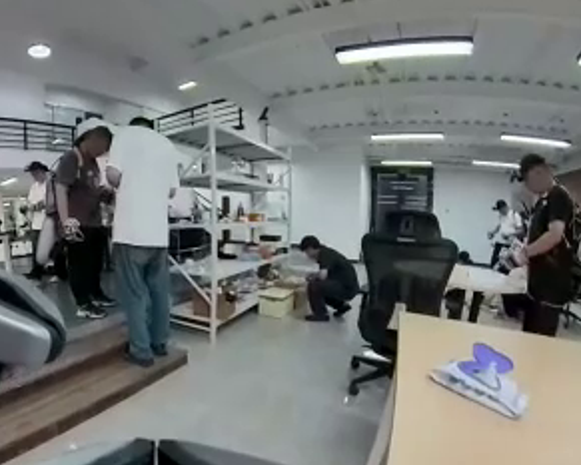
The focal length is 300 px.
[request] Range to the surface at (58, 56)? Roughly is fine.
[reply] 571 cm
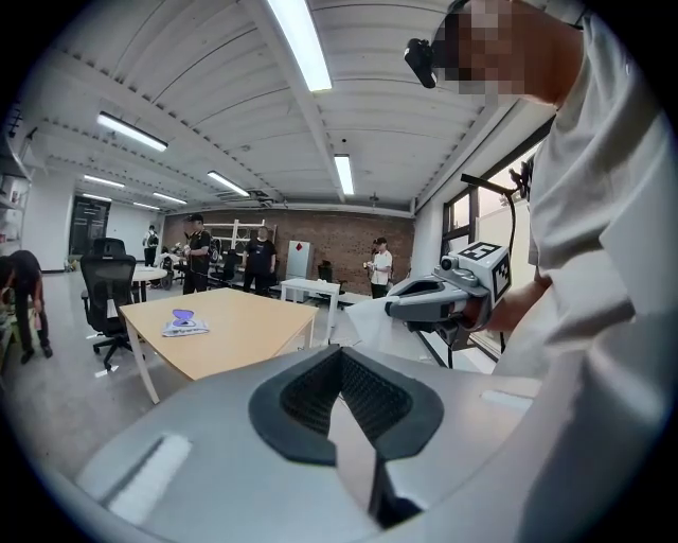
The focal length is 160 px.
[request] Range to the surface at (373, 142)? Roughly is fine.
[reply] 198 cm
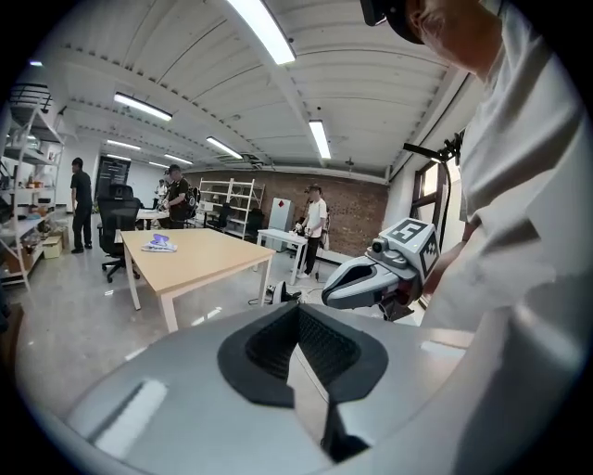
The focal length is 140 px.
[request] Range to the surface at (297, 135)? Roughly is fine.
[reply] 290 cm
